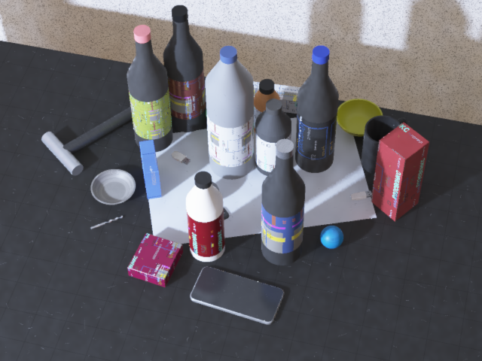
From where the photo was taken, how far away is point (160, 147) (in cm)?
224.9

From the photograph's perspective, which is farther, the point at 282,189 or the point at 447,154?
the point at 447,154

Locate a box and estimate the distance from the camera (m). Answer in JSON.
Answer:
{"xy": [150, 169], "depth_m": 2.123}

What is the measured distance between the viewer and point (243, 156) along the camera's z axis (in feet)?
7.10

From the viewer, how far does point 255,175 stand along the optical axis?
2216mm

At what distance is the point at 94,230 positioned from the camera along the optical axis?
2.14 meters

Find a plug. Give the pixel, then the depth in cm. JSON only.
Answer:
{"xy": [180, 157], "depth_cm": 223.7}

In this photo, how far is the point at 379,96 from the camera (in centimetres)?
272.2

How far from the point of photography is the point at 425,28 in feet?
8.24

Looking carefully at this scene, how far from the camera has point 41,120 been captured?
2310mm

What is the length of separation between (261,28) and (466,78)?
48.7 cm

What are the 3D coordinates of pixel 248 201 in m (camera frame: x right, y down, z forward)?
(0.014, 0.040, 2.178)

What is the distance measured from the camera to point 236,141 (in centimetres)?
212.0

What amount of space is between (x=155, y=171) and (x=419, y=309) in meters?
0.55

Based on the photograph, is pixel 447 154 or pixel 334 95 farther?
pixel 447 154

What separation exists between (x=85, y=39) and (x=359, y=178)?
93.9 cm

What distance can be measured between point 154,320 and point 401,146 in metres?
0.54

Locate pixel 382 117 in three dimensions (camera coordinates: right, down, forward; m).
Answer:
(0.274, -0.121, 2.181)
